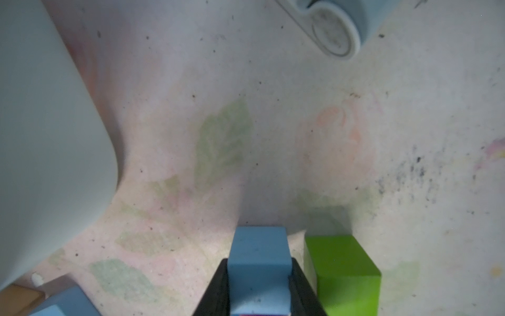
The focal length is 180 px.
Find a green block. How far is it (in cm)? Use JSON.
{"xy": [342, 273], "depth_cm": 8.4}
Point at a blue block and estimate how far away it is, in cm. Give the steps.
Location: (260, 266)
Opposite edges: (227, 270), (291, 270)
Size in pixels = 291 - 227 = 64 px
Real size: about 2.9 cm
Depth = focal length * real size / size in pixels = 180 * 2.9 / 64 = 8.2 cm
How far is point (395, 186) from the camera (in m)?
0.101
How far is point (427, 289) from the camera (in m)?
0.115
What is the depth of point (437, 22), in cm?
8.3
